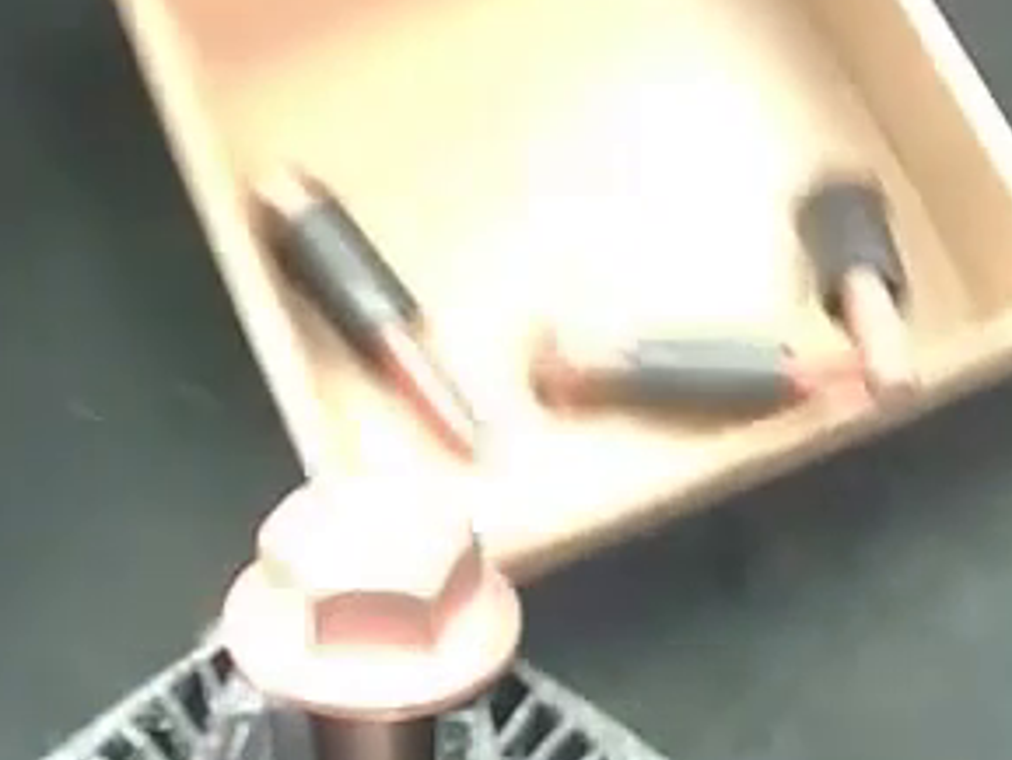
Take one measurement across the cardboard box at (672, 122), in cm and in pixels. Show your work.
Real span: about 16.4 cm
Endpoints: (235, 299), (940, 14)
Span in the image = sqrt((940 - 235)^2 + (299 - 14)^2) = 760 px
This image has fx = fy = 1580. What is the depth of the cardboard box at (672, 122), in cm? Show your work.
Distance = focal length * real span / span in the image = 1580 * 16.4 / 760 = 34.1 cm
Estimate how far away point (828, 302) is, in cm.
34.8
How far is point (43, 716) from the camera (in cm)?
33.7
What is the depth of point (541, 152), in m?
0.368
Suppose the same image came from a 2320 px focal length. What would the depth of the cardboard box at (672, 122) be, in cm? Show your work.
Distance = focal length * real span / span in the image = 2320 * 16.4 / 760 = 50.1 cm
